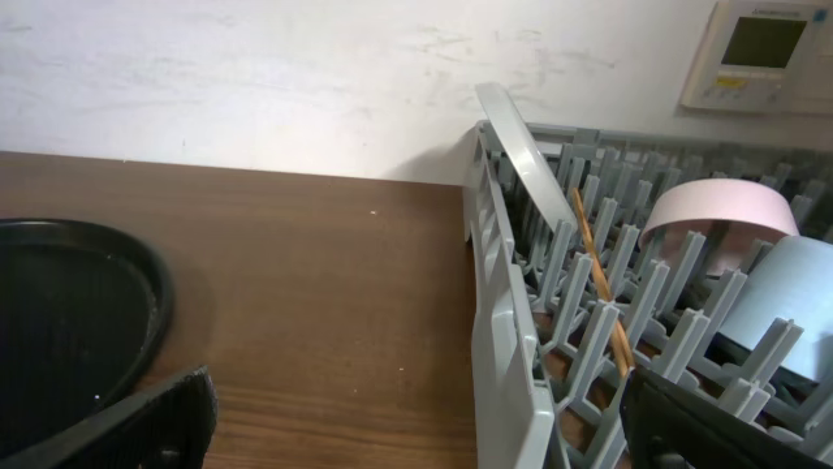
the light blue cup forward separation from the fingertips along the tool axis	17.0 centimetres
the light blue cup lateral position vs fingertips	right by 25.1 centimetres
